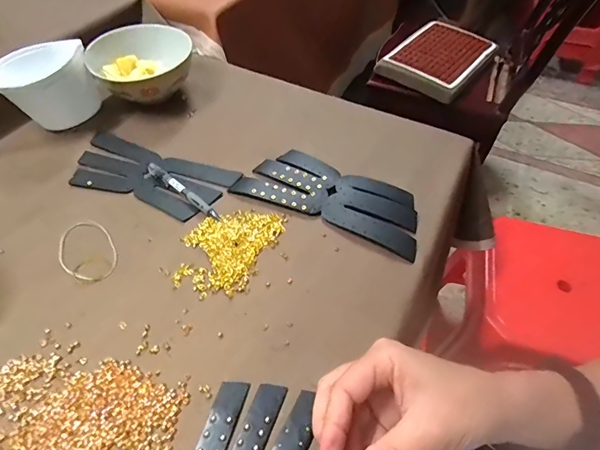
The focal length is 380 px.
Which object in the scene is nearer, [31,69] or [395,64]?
[31,69]

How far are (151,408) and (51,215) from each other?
26.6 centimetres

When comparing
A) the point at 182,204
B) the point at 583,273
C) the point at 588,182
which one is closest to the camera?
the point at 182,204

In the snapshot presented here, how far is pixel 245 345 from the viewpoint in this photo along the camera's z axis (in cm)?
35.4

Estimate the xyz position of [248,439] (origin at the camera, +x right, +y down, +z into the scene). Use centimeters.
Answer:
(-4.2, 17.3, 30.4)

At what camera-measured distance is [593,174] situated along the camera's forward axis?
1461mm

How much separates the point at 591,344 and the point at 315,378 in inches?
24.06

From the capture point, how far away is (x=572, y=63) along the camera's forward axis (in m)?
1.789

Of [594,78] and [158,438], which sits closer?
[158,438]

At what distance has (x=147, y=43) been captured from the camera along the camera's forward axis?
1.940 ft

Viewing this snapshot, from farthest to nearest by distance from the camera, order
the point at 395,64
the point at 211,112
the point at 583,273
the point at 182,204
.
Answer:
1. the point at 395,64
2. the point at 583,273
3. the point at 211,112
4. the point at 182,204

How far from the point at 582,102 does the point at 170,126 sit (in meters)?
1.925

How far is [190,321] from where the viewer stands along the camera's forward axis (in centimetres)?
36.8

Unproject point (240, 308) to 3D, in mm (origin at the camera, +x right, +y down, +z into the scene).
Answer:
(-59, 83, 377)

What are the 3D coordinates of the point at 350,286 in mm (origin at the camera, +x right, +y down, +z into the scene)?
(52, 64, 395)

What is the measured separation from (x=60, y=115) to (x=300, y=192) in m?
0.351

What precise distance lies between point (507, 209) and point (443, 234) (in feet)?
3.641

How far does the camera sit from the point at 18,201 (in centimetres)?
45.2

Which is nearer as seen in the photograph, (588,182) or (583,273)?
(583,273)

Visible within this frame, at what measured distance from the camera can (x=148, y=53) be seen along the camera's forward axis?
0.592 metres

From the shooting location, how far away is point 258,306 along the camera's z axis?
378mm

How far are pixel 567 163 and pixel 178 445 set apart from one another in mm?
1697

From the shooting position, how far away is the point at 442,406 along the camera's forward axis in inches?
8.73
